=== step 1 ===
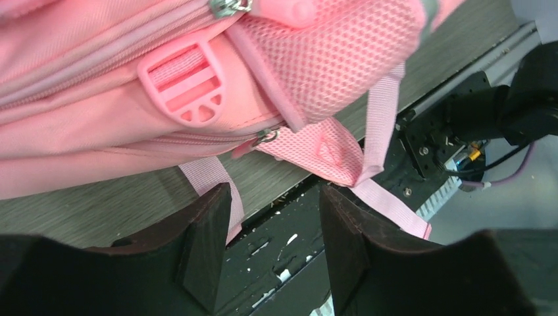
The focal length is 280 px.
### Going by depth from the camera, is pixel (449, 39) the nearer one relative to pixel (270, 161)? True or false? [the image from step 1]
false

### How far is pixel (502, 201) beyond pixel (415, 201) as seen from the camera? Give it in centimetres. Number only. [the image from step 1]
8.4

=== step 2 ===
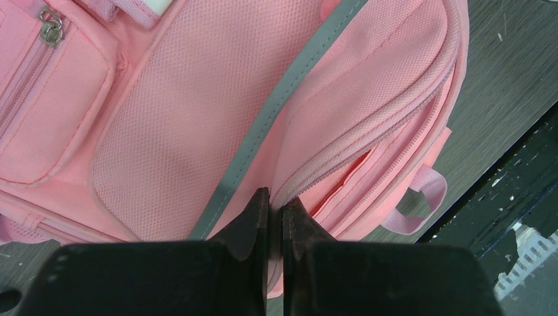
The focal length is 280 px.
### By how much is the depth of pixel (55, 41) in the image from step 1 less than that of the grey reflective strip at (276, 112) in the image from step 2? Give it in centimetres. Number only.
7.2

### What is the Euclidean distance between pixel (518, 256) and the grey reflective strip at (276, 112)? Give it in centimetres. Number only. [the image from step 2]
35.4

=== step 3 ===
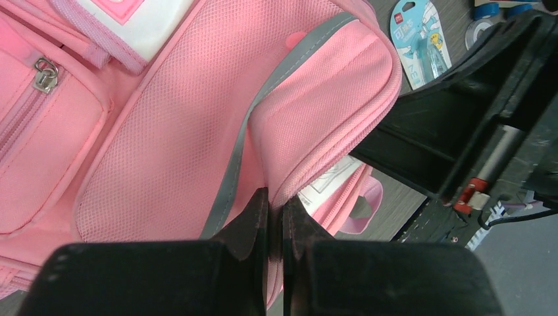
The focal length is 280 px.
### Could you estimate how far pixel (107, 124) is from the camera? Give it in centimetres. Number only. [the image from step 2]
17.0

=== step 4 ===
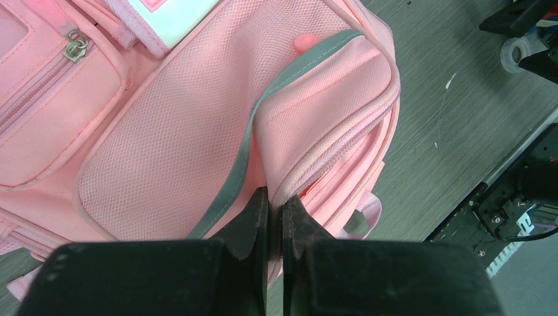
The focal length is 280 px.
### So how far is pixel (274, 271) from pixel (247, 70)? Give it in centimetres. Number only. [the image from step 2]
11.4

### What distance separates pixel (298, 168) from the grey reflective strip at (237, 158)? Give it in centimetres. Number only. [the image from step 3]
5.6

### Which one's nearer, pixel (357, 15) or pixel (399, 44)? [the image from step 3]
pixel (357, 15)

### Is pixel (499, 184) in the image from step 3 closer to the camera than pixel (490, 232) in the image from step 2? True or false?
true

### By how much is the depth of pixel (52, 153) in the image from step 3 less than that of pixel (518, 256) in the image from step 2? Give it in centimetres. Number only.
16.6

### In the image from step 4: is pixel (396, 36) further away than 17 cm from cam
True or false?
true

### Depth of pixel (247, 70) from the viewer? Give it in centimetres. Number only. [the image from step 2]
17.0

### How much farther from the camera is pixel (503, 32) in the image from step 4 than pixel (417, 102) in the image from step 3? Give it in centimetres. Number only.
16.9

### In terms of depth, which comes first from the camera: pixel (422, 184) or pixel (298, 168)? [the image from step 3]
pixel (298, 168)

